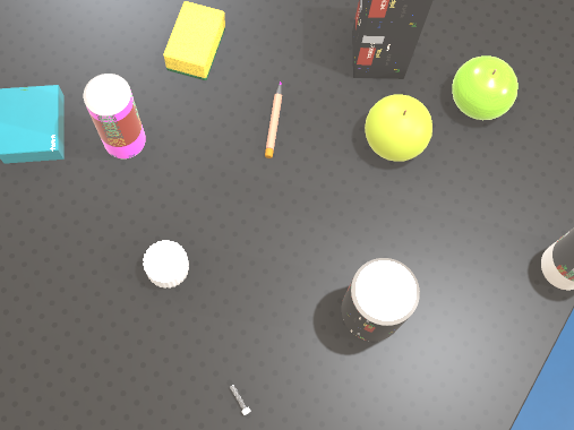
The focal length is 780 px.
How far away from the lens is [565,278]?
0.923 m

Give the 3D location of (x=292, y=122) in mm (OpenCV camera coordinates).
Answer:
(7, -121, 1014)

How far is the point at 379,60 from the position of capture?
994mm

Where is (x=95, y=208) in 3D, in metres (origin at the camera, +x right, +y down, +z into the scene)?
(-0.238, -0.008, 0.967)

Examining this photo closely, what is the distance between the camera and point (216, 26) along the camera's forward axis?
39.74 inches

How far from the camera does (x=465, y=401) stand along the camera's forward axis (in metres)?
0.910

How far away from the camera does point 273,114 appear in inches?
39.61

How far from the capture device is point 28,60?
3.375 feet

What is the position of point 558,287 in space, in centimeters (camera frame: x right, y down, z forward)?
(33.2, 8.9, 95.6)

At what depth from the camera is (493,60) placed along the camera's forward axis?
974 mm

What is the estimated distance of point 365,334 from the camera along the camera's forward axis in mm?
894

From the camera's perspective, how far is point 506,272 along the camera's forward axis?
0.961 m
